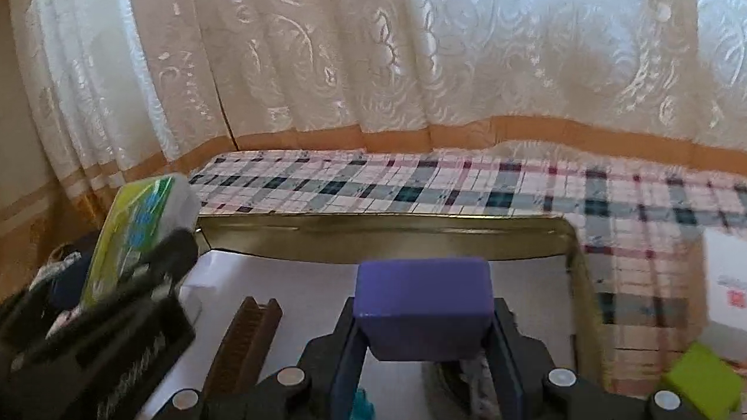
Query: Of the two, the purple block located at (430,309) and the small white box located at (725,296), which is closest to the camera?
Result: The purple block is closer.
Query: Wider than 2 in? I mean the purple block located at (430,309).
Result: No.
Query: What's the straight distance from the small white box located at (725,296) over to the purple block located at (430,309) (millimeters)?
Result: roughly 159 mm
